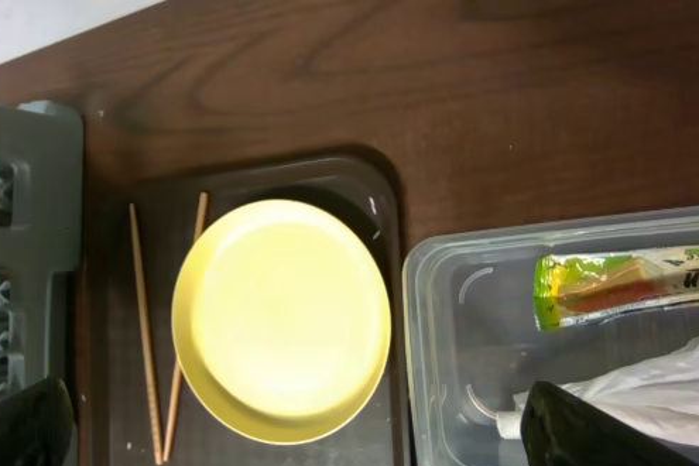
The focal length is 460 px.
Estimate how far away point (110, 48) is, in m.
0.473
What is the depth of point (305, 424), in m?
0.352
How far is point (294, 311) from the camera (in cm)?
36.6
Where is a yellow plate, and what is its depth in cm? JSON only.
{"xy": [281, 301], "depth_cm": 37.1}
